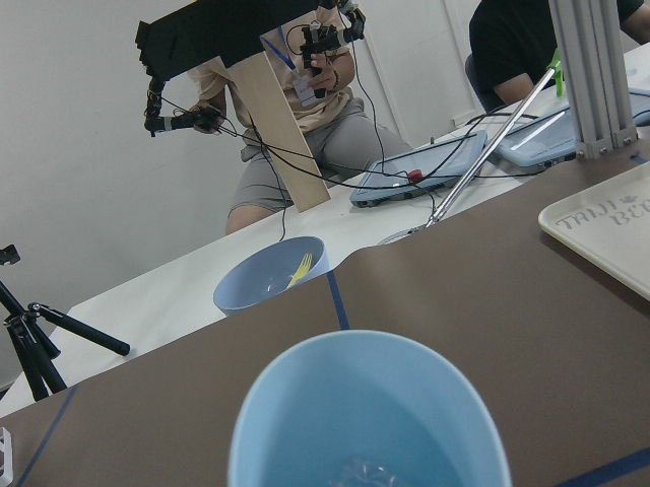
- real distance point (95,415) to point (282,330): 25.6 centimetres.
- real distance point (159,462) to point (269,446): 33.7 centimetres.
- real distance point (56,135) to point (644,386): 252.2 centimetres.
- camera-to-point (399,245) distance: 62.7 centimetres.
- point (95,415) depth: 58.0 centimetres.
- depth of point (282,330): 56.7 centimetres.
